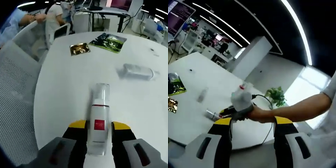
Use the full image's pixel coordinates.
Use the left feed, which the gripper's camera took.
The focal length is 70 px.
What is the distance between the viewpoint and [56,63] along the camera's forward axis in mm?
208

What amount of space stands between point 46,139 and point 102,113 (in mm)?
129

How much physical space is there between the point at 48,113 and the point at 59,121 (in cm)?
3.2

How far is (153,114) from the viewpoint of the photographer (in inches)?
3.92

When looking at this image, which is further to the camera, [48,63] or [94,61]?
[48,63]

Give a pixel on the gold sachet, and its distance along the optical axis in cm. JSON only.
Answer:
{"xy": [79, 48], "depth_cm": 23.1}

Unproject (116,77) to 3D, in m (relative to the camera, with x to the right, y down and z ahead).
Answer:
(0.075, -0.016, 0.159)

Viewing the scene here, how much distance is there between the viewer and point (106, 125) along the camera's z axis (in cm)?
8.9

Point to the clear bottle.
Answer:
(137, 72)

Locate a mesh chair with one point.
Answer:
[11,91]

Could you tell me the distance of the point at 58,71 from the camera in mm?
187

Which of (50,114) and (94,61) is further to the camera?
(94,61)

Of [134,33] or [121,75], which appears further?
[134,33]

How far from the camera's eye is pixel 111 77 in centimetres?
16.0

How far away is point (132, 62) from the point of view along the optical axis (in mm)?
180

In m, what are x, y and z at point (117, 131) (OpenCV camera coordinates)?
(0.038, 0.056, 0.068)

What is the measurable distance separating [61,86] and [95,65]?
0.319 feet

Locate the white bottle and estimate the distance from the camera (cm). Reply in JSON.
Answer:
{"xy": [98, 121], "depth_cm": 9.2}

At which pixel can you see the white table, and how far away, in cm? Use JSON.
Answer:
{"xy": [62, 104], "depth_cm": 14.1}

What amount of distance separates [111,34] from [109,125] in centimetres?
37.3

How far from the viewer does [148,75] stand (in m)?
0.126

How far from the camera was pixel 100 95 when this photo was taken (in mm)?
115
